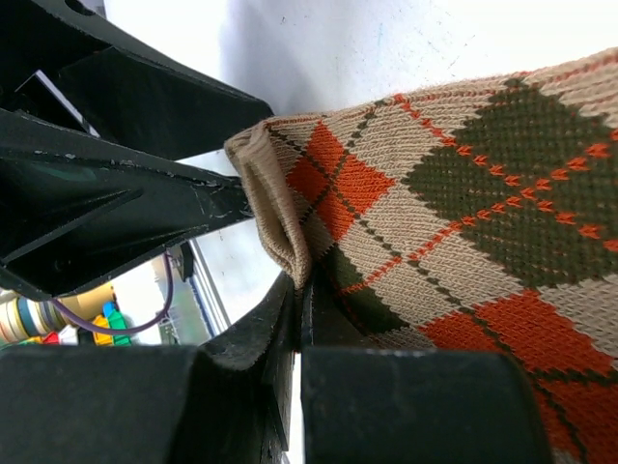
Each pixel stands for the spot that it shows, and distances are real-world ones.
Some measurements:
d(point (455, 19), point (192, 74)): 4.0 in
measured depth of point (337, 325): 3.5 in
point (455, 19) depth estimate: 2.9 in
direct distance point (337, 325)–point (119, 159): 3.0 in
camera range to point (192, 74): 5.6 in
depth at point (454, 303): 3.3 in
